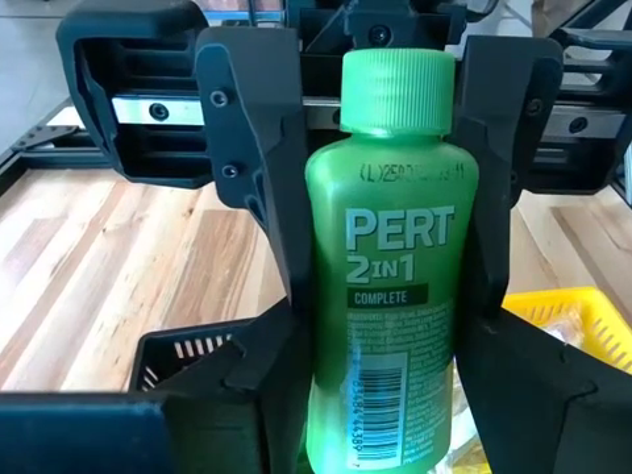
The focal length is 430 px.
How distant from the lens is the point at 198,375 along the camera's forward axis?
0.065 metres

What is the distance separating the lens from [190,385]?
6.2cm

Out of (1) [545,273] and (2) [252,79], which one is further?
(1) [545,273]

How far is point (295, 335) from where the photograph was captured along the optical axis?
0.262 feet

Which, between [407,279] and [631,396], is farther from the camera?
[407,279]

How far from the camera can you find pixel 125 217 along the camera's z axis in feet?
1.584

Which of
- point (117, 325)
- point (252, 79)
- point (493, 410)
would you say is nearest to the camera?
point (493, 410)

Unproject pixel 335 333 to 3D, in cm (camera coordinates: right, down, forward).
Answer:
(0.4, 2.0, 8.9)

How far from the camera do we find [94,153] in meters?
0.562

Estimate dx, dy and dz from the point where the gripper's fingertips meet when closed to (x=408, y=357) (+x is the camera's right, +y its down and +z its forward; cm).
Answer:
(0.2, 0.5, -2.1)

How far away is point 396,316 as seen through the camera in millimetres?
85

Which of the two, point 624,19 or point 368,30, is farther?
point 624,19

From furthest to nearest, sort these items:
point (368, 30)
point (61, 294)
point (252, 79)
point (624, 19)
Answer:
point (624, 19) → point (61, 294) → point (368, 30) → point (252, 79)

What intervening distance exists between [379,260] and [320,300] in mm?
17

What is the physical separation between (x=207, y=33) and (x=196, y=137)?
0.162 ft

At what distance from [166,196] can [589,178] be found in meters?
0.453

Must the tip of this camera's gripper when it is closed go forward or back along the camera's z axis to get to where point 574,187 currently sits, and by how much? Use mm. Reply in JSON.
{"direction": "forward", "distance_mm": 48}

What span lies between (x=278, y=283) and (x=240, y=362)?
33.0cm

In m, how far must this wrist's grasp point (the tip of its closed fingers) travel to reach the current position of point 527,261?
0.350

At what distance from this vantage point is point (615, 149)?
5.70 inches

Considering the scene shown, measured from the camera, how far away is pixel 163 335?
290 millimetres

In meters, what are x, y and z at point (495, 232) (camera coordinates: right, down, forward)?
(0.038, -0.001, 0.088)

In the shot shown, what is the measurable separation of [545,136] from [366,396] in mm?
122

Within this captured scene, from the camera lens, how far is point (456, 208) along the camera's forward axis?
0.083 meters

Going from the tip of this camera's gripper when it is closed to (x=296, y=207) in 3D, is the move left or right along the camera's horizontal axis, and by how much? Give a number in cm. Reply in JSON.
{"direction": "left", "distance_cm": 2.2}

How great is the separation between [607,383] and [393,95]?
0.060 meters

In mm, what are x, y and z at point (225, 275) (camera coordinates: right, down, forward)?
(-84, 36, 407)
